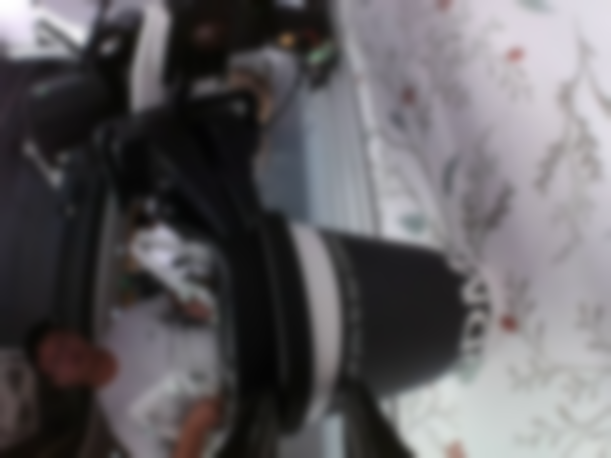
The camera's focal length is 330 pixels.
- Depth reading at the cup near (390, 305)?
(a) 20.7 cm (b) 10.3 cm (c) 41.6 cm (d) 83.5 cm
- b
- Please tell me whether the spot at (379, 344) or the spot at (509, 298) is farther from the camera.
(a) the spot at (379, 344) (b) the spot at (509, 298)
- b
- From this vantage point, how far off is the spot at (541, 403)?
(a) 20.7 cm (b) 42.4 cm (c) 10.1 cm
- c
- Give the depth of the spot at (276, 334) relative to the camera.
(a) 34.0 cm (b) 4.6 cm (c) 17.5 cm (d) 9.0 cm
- d
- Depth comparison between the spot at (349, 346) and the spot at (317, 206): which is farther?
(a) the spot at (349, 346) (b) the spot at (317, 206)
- b
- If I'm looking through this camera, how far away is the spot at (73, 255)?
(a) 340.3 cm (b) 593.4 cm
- a
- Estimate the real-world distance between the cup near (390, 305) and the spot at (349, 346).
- 2.1 cm.
